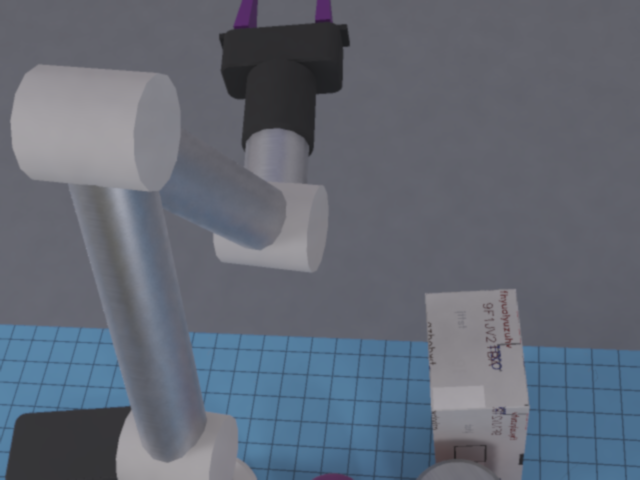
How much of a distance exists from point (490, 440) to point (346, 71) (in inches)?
60.46

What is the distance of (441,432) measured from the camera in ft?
2.350

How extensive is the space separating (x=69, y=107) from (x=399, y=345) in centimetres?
46.7

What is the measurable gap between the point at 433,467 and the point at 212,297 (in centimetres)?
120.1

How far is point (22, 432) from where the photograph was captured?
881 mm

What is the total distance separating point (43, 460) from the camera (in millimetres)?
862

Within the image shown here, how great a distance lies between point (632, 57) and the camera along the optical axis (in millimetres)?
2085

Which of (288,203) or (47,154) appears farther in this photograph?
(288,203)

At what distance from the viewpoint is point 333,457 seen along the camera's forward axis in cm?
83.8

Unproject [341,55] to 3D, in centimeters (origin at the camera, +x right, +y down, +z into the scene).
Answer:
(1.8, -15.1, 79.9)

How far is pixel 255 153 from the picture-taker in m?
0.730

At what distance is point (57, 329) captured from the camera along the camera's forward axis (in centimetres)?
94.9

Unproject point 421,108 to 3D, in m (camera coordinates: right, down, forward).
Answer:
(0.217, -0.281, 2.079)

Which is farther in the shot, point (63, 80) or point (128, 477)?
point (128, 477)

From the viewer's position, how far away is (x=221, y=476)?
70.3cm

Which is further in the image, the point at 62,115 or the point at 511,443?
the point at 511,443

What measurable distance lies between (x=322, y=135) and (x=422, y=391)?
4.142ft

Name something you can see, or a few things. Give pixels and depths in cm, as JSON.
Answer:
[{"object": "box", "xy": [478, 379], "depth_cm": 69.5}]
